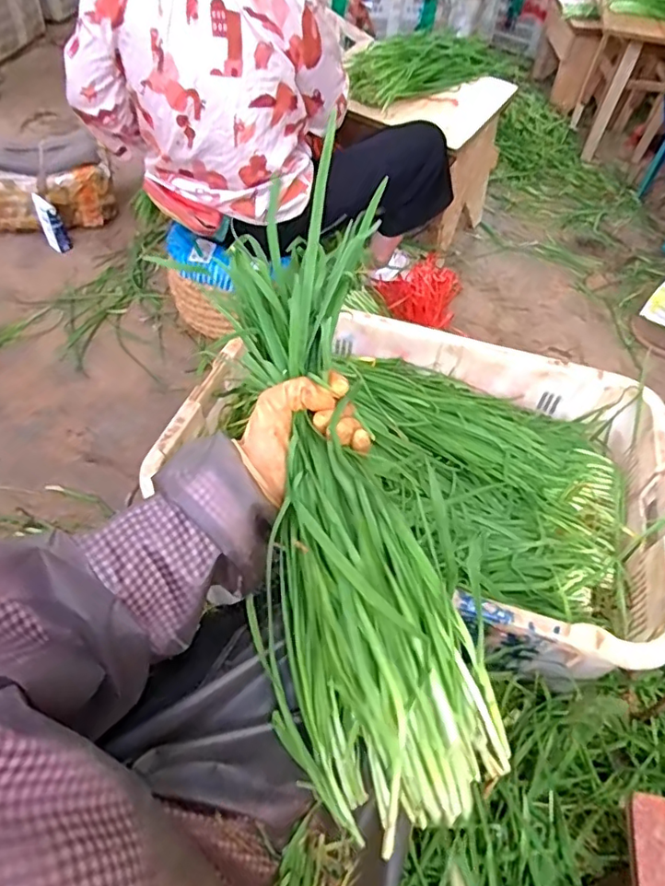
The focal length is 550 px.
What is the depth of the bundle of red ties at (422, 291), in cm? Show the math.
Opposite edges: (374, 288), (460, 288)
True span ≈ 22.8 cm
Span in pixels = 460 − 374 = 86 px
Depth = focal length × true span ÷ span in pixels = 550 × 22.8 ÷ 86 = 145.8 cm
